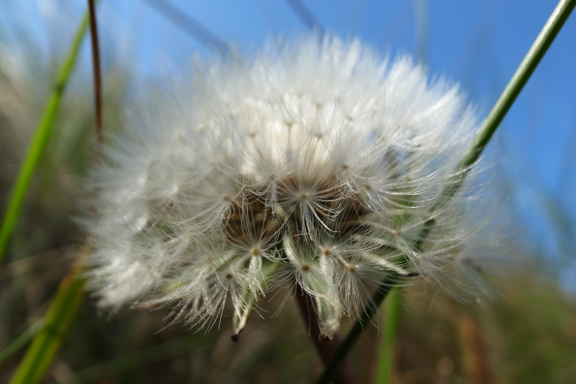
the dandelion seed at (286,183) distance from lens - 1.9 inches
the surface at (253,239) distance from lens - 1.9 inches
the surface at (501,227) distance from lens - 2.0 inches
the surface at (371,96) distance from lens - 2.0 inches
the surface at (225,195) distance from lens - 1.9 inches
